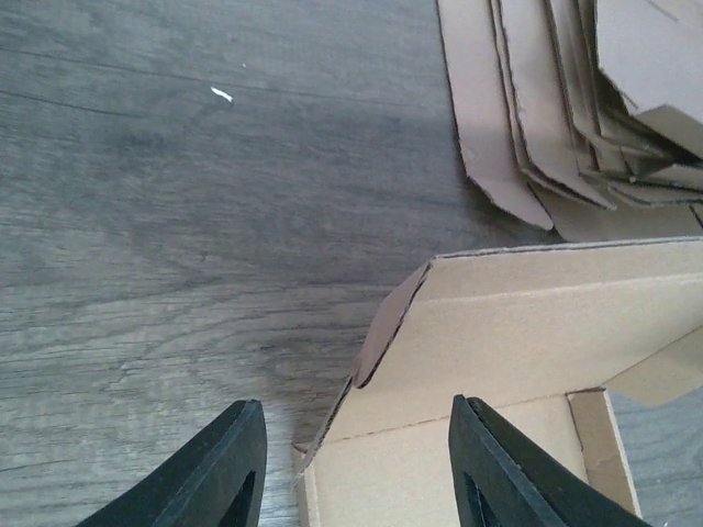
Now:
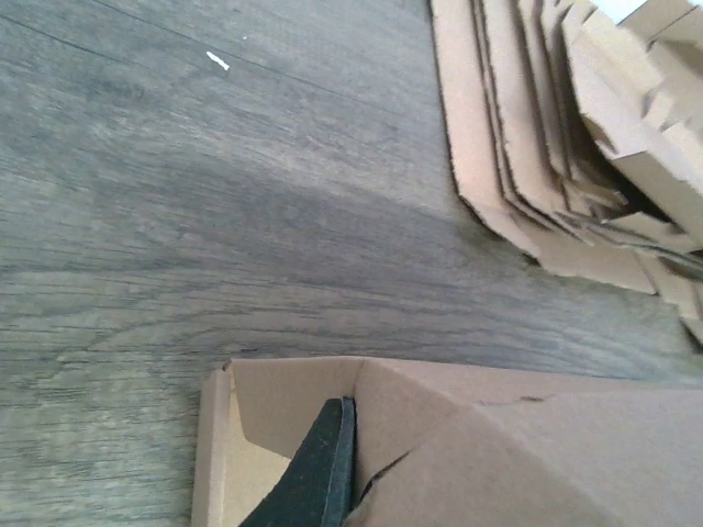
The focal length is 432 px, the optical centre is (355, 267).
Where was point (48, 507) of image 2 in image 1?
[129, 473]
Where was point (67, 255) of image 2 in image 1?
[118, 287]
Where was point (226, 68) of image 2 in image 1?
[230, 99]
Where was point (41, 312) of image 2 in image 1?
[105, 334]
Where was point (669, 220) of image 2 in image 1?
out of view
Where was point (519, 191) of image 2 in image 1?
[532, 162]
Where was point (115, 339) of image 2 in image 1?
[161, 349]
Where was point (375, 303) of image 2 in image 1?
[381, 294]
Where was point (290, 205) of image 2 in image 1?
[296, 216]
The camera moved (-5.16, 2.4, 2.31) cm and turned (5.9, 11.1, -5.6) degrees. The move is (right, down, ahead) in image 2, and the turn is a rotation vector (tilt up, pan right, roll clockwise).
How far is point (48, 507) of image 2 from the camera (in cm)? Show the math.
Match in image 1: (129, 473)
Lens distortion: small
Corrected for the turn = (129, 473) rotated by (-5.9, -11.1, 5.6) degrees = (-37, 533)
Shift in x = -37 - 48 = -85 px
Pixels from centre = -37 - 355 = -392 px
Depth = (focal length * move right - pixels from centre * move ahead) / shift = (432 * (-5.16) - (-392) * 2.31) / (-85) = (-2229.12 - (-905.52)) / (-85) = -1323.6 / (-85) = 15.6 cm
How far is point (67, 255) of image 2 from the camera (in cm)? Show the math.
Match in image 1: (118, 287)
Lens distortion: small
Corrected for the turn = (118, 287) rotated by (-5.9, -11.1, 5.6) degrees = (-11, 307)
Shift in x = -11 - 67 = -78 px
Pixels from centre = -11 - 355 = -366 px
Depth = (focal length * move right - pixels from centre * move ahead) / shift = (432 * (-5.16) - (-366) * 2.31) / (-78) = (-2229.12 - (-845.46)) / (-78) = -1383.66 / (-78) = 17.7 cm
